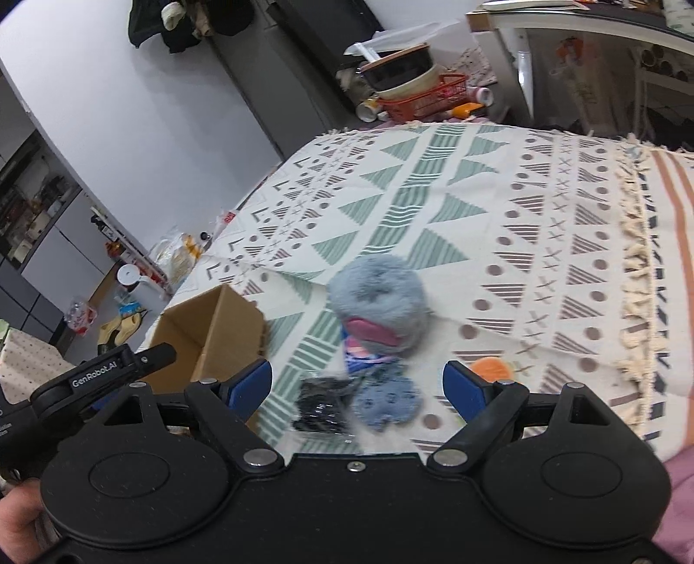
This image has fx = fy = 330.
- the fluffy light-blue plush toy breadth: 0.08 meters
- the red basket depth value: 0.60 meters
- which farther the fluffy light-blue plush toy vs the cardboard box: the cardboard box
